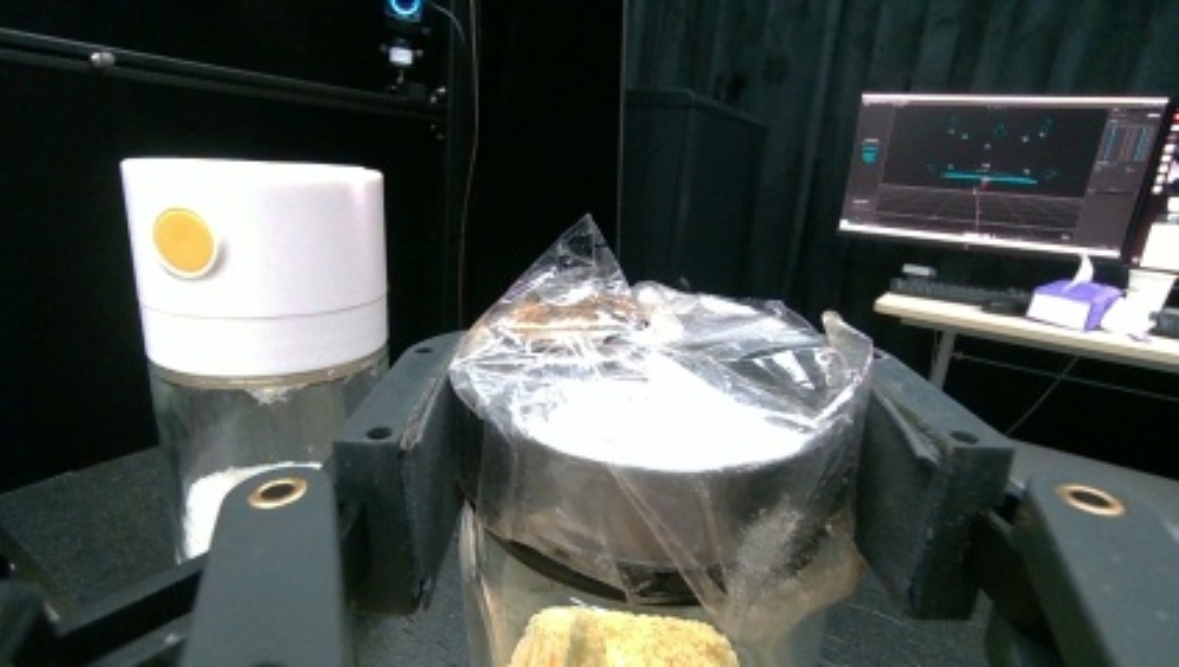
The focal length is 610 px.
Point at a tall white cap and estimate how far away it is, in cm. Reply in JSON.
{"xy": [257, 232], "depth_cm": 13.3}
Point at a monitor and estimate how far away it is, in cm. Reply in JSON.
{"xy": [994, 173], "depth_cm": 142.4}
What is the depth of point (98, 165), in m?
0.894
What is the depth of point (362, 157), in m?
1.243
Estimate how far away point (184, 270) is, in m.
0.133
